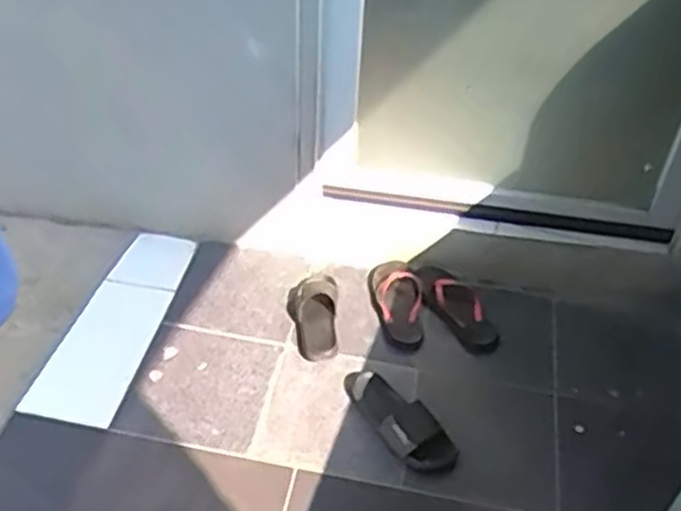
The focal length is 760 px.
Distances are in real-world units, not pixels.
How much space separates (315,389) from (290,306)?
25.8cm

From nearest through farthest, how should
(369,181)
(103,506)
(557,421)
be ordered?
(103,506)
(557,421)
(369,181)

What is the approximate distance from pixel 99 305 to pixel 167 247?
0.236 meters

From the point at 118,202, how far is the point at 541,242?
1.087 metres

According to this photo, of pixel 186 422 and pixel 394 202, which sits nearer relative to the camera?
pixel 186 422

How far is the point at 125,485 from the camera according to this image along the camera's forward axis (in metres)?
1.443

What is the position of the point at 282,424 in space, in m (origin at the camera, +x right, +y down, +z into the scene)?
(-0.117, 0.343, 1.537)

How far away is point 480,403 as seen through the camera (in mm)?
1654

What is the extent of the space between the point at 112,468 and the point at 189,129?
824 mm

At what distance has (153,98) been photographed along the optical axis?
1872 millimetres

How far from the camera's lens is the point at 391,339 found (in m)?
1.712

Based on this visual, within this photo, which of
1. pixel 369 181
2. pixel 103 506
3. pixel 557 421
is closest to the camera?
pixel 103 506

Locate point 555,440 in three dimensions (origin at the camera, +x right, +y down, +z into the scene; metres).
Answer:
(0.452, 0.388, 1.590)

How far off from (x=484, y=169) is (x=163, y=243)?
83.7 centimetres

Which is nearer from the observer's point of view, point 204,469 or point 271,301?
point 204,469

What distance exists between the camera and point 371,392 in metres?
1.567

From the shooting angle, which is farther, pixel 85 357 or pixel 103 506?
pixel 85 357

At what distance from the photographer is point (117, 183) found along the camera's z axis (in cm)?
198.9

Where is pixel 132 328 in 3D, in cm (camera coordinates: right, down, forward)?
(-47.6, 16.7, 172.9)

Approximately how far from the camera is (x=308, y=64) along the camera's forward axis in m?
1.648

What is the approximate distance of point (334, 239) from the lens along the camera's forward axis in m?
1.894

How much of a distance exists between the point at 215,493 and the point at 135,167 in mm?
921

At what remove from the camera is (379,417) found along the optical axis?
4.977 feet
